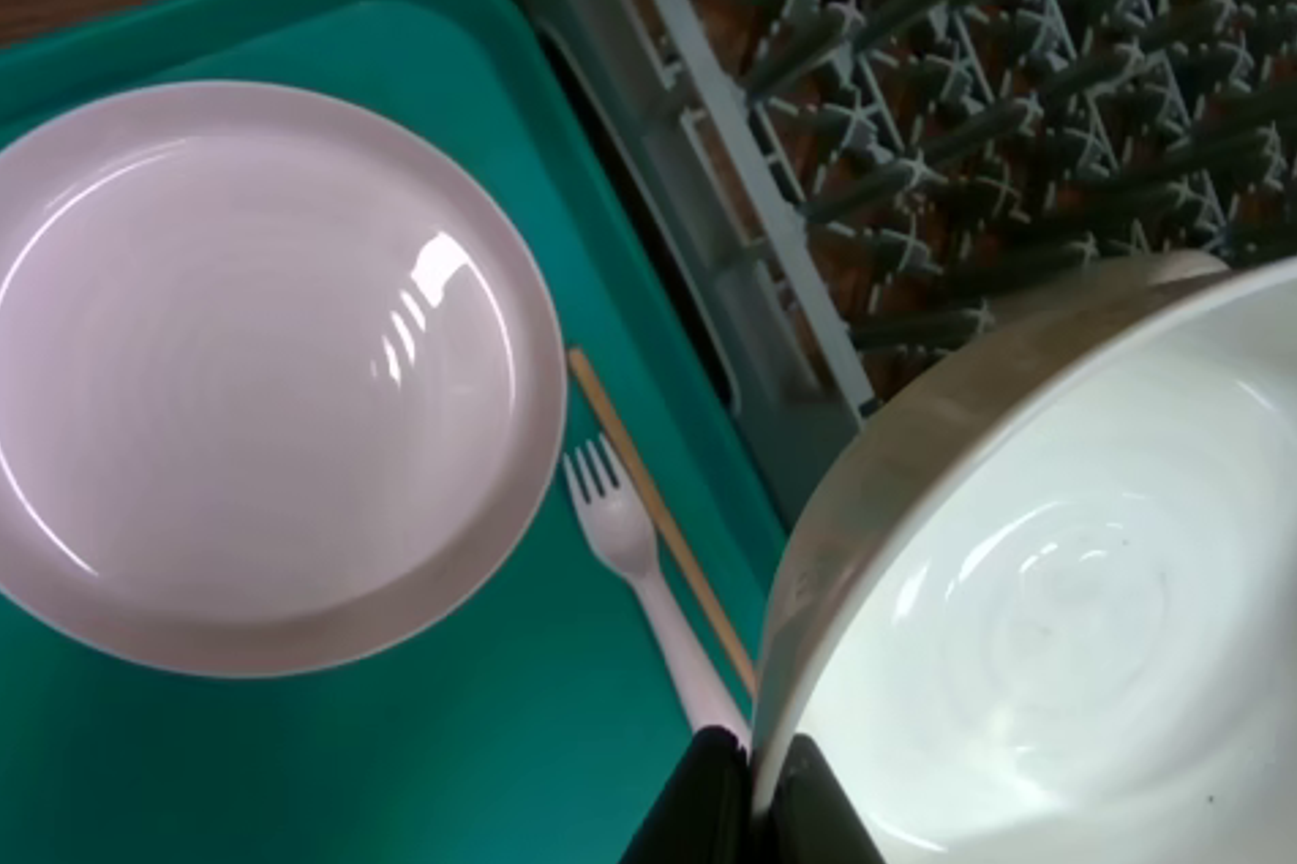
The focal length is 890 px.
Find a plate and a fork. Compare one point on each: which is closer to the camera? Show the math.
Plate: pixel (227, 347), depth ~ 28.6 cm
Fork: pixel (603, 497), depth ~ 33.6 cm
Compare the depths: 28.6 < 33.6
Closer: plate
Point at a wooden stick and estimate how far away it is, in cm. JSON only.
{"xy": [579, 358], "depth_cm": 33.1}
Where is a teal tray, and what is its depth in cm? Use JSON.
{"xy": [399, 797], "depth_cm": 31.9}
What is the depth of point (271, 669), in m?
0.28
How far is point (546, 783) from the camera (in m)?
0.34
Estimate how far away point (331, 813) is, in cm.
31.0
